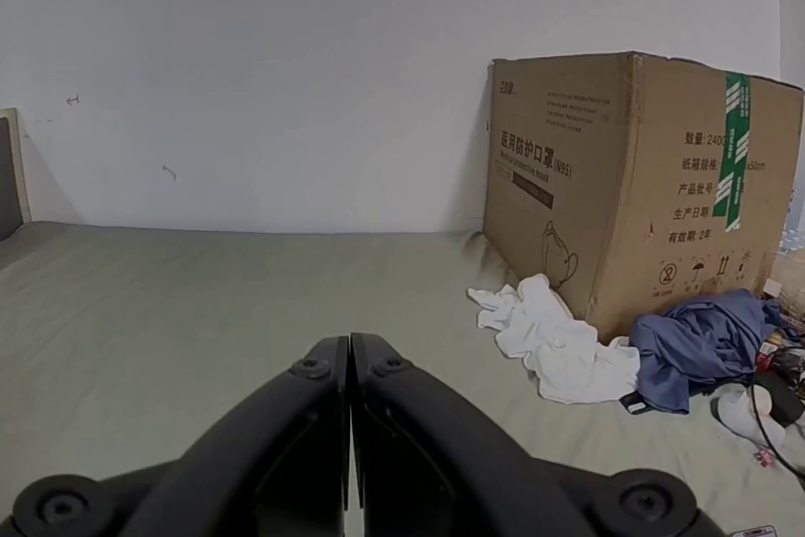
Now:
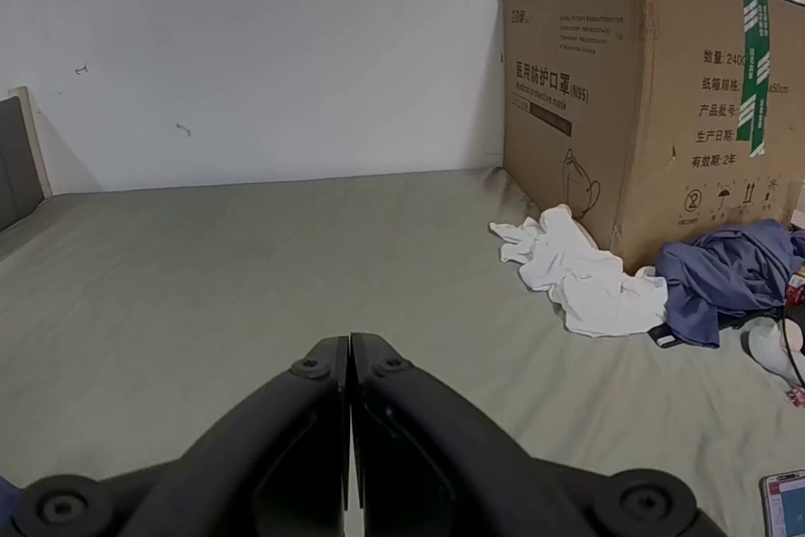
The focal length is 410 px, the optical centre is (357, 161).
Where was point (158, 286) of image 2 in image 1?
[138, 329]
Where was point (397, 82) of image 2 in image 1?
[385, 143]
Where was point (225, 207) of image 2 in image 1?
[207, 254]
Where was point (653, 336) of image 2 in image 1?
[624, 403]
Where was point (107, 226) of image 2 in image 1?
[87, 261]
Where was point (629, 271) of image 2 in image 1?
[603, 341]
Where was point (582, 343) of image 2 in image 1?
[555, 409]
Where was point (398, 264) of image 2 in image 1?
[378, 326]
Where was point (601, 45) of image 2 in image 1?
[587, 125]
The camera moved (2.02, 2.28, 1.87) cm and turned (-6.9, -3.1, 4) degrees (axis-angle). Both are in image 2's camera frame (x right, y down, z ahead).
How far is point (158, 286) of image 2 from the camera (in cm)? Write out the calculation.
Match in image 1: (138, 329)
Lens distortion: too large to triangulate
Depth ≈ 66.9 cm
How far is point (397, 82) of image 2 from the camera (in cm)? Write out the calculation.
Match in image 1: (385, 143)
Lens distortion: small
Without the rotation = (385, 143) rotated by (6.9, 3.1, -4) degrees = (405, 90)
Parallax in x = 405 − 397 = 8 px, too small to triangulate
Depth ≈ 110.2 cm
